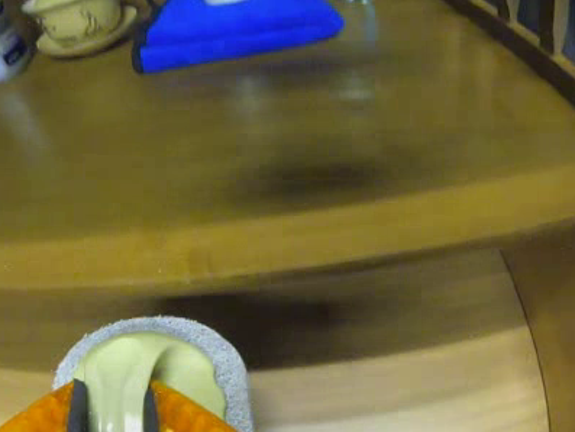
Seen from the camera, which is farther off, pixel (x=42, y=221) or pixel (x=138, y=128)?
Options: pixel (x=138, y=128) | pixel (x=42, y=221)
pixel (x=138, y=128)
Seen from the camera, which is farther off, pixel (x=9, y=270) or pixel (x=462, y=313)?
Options: pixel (x=9, y=270) | pixel (x=462, y=313)
pixel (x=462, y=313)
From where this photo was taken, how far away is pixel (x=338, y=350)?
Options: 38.4 centimeters | 13.7 centimeters | 27.2 centimeters | 19.3 centimeters
27.2 centimeters
What is the direct line distance between pixel (x=9, y=270) and pixel (x=157, y=60)?
Options: 36.8 centimeters | 10.1 centimeters | 5.3 centimeters | 19.3 centimeters
19.3 centimeters
Please determine how far apart pixel (x=462, y=313) and pixel (x=338, y=350) are.
Options: 5.0 centimeters | 8.5 centimeters
8.5 centimeters
Compute the norm of the vector from pixel (x=42, y=221) to pixel (x=441, y=73).
Options: 24.1 centimeters | 13.6 centimeters
24.1 centimeters
